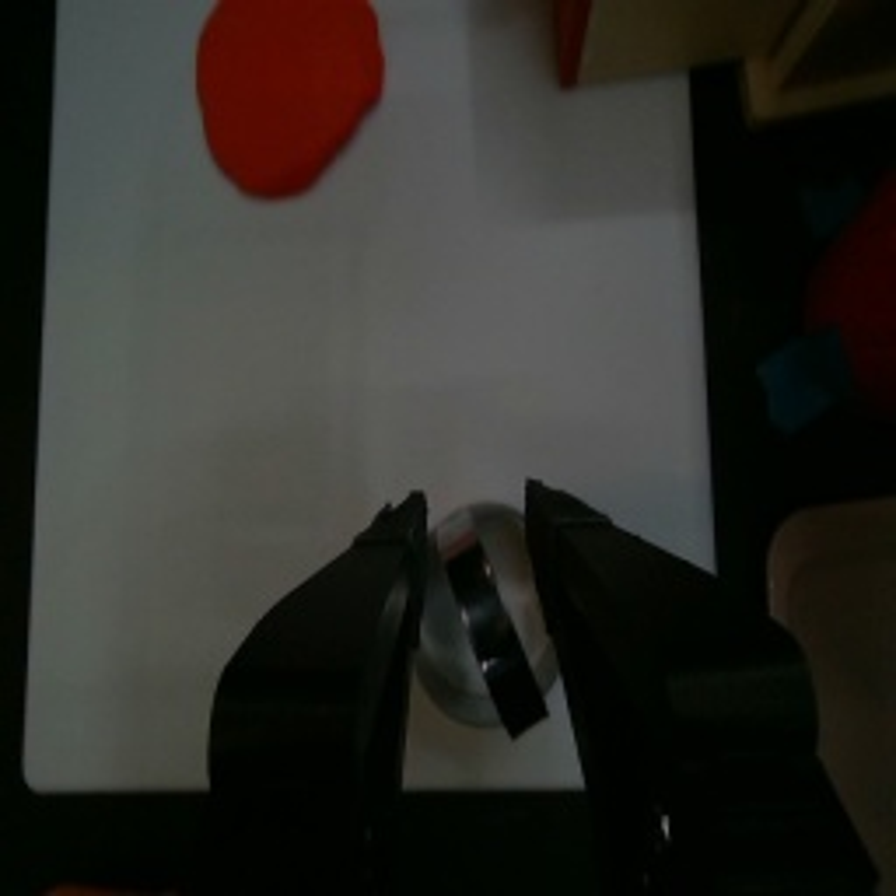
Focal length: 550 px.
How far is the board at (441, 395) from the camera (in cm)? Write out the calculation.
Real size ≈ 27.8 cm
Endpoints: (40, 395), (705, 395)
Size in the image = 705 − 40 = 665 px
Depth = focal length × real size ÷ size in the image = 550 × 27.8 ÷ 665 = 23.0 cm
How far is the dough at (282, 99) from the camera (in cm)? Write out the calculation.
Real size ≈ 7.5 cm
Endpoints: (201, 99), (376, 99)
Size in the image = 376 − 201 = 175 px
Depth = focal length × real size ÷ size in the image = 550 × 7.5 ÷ 175 = 23.6 cm
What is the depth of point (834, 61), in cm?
21.3
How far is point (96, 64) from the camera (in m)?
0.24
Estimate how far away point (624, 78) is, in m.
0.23
